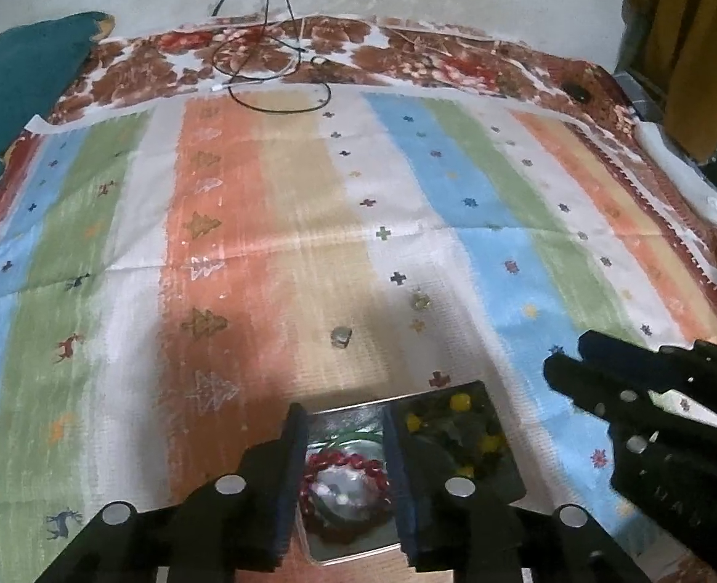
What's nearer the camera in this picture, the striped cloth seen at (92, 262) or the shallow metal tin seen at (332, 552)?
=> shallow metal tin
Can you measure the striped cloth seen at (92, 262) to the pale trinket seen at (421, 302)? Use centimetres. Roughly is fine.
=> 35
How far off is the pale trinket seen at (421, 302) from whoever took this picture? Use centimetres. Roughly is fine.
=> 36
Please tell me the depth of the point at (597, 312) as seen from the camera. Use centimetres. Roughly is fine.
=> 40
